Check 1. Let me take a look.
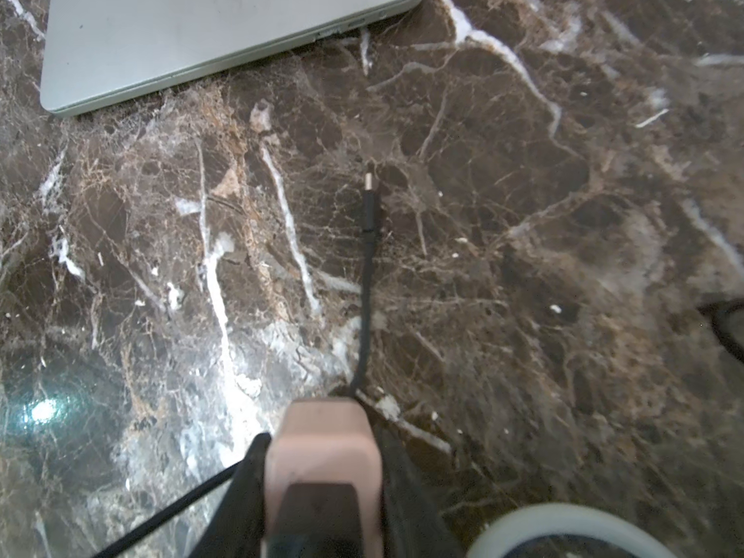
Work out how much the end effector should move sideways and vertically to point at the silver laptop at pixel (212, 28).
Relative to where the gripper currently aims, the silver laptop at pixel (212, 28) lies 5.9 cm left and 11.1 cm up.

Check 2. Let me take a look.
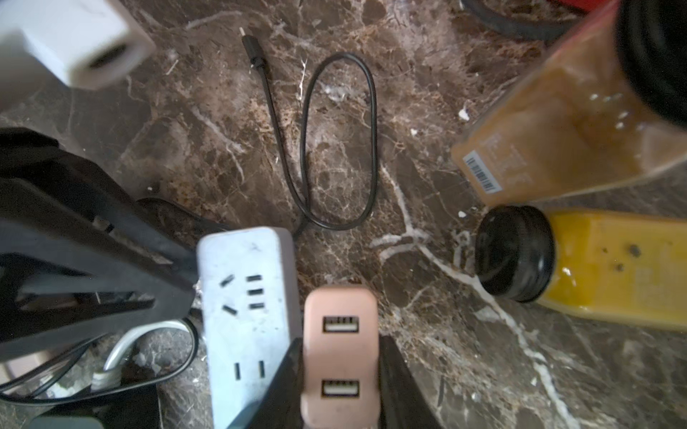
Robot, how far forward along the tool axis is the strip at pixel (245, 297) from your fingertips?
The fingertips would draw level with the strip at pixel (245, 297) after a forward move of 2.8 cm.

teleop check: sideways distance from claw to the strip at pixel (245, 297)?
The lateral shift required before the jaws line up with the strip at pixel (245, 297) is 4.9 cm left.

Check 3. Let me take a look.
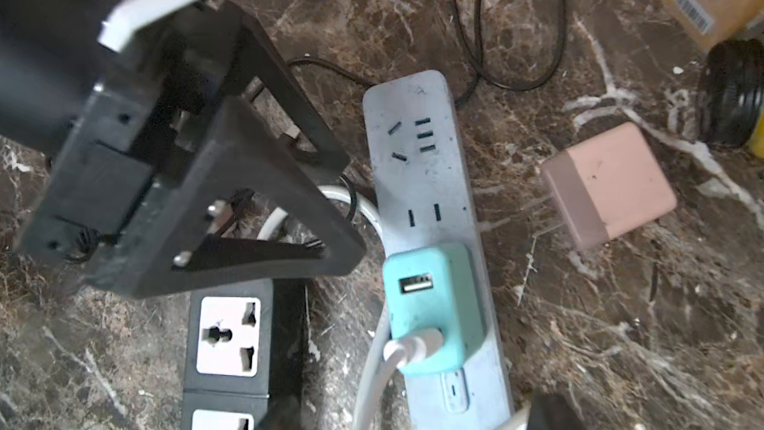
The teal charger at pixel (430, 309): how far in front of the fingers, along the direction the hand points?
The forward offset of the teal charger at pixel (430, 309) from the gripper's fingertips along the gripper's axis is 6.3 cm.

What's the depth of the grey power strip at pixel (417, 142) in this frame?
The distance between the camera and the grey power strip at pixel (417, 142) comes out to 22.6 cm.

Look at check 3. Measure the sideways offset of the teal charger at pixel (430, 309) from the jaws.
The left-right offset of the teal charger at pixel (430, 309) with respect to the end effector is 0.4 cm right.

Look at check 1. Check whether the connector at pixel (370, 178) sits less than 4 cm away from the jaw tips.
no

